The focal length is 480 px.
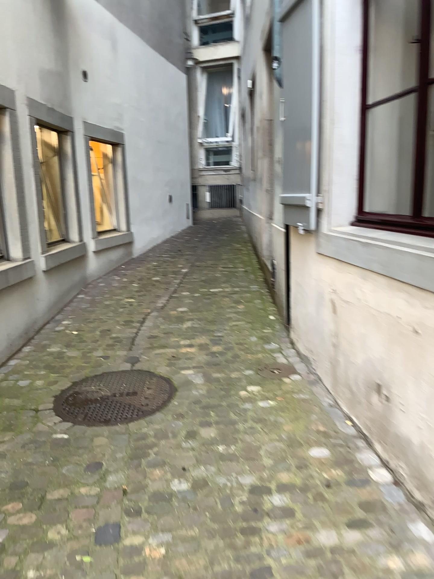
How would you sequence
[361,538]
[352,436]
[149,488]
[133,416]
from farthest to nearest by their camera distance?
1. [133,416]
2. [352,436]
3. [149,488]
4. [361,538]

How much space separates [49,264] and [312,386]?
257 cm

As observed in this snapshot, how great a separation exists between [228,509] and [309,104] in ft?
7.33

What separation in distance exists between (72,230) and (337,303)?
10.3ft

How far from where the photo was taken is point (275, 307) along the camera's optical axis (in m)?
4.45

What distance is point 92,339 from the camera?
396cm

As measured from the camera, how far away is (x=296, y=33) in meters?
2.87

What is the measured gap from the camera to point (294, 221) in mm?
3186

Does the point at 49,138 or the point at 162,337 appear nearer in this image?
the point at 162,337

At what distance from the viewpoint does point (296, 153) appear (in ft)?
10.0

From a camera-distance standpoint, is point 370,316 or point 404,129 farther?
point 404,129

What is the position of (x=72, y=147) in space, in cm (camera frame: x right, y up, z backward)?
(-146, 138, -489)

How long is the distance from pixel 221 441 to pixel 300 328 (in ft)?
4.32

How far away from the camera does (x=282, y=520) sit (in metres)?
1.89

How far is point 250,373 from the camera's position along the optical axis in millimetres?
3238

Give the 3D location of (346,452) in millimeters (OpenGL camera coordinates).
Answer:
(620, -808, -2305)

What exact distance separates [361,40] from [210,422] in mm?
2201

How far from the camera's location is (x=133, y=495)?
6.78 feet

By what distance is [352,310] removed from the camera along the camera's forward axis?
2.50 metres

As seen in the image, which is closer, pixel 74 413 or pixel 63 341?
pixel 74 413

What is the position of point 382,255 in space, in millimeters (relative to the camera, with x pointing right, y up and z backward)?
(729, 121, -2119)

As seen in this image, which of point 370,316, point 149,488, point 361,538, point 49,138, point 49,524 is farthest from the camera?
point 49,138

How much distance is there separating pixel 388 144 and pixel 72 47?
142 inches
